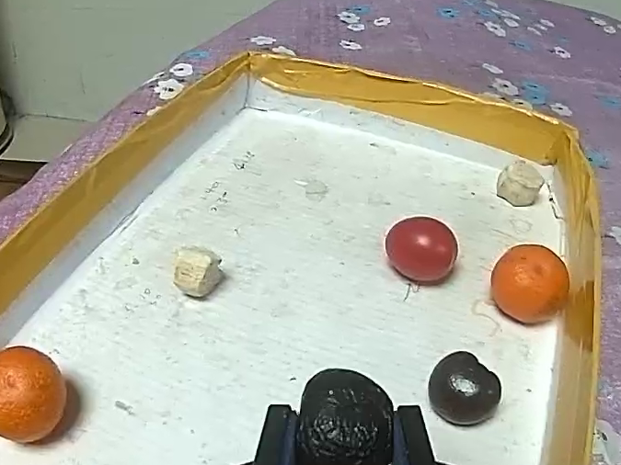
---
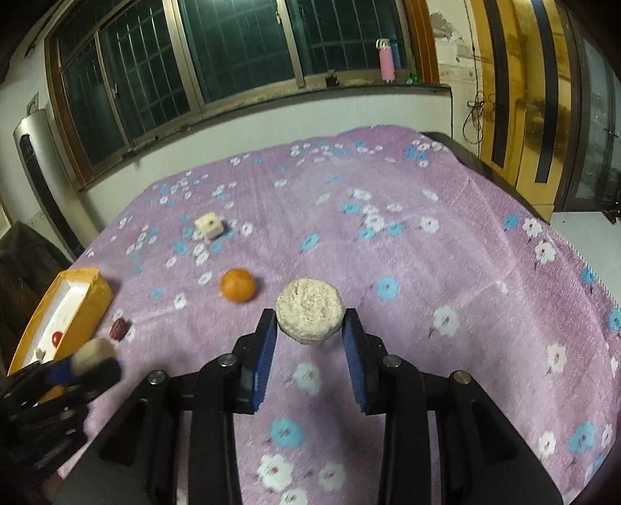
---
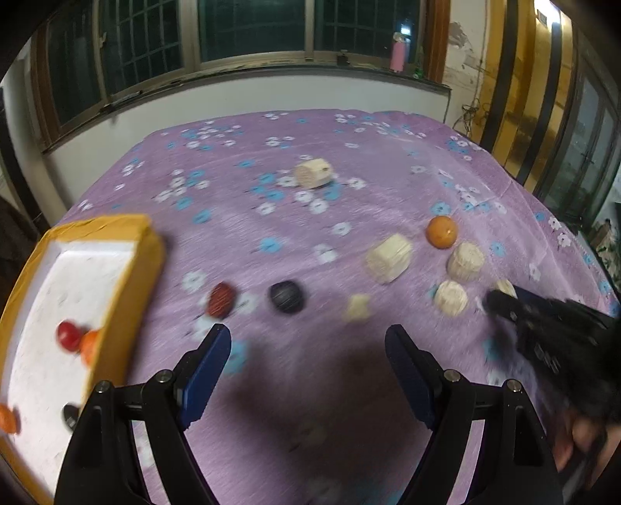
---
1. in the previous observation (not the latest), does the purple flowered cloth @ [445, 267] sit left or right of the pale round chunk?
right
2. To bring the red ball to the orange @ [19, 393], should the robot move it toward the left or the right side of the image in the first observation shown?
left
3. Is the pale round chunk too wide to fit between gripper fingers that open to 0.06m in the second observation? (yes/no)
no
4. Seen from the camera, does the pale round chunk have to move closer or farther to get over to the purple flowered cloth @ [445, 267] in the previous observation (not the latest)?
farther
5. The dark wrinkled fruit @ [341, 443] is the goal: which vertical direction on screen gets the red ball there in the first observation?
down
